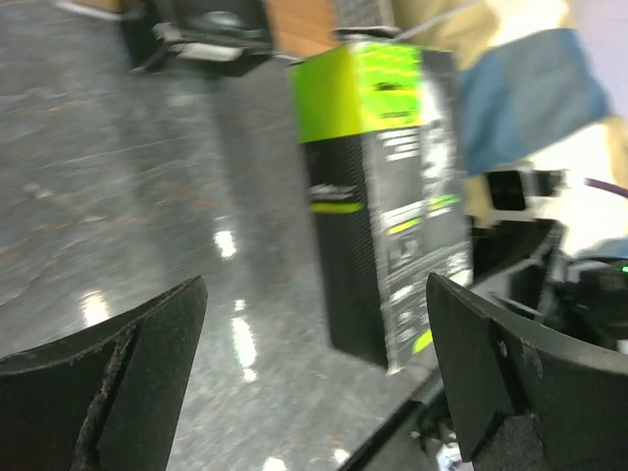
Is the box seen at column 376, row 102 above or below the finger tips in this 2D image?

The box seen at column 376, row 102 appears above the finger tips in the 2D image.

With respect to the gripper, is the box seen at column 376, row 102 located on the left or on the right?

Looks like right.

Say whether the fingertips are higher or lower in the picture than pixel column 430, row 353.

In the picture, the fingertips appear higher than pixel column 430, row 353.

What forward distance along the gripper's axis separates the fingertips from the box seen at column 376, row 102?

That'd be 3.8 inches.

